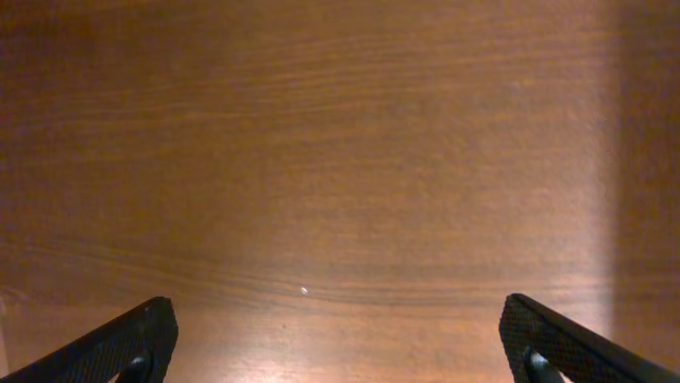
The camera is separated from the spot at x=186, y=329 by 322 mm.
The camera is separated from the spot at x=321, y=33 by 270 mm.
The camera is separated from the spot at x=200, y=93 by 294 mm.
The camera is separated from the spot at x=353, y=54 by 267 mm.
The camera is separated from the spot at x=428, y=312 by 278 mm.
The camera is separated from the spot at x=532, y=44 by 243 mm.
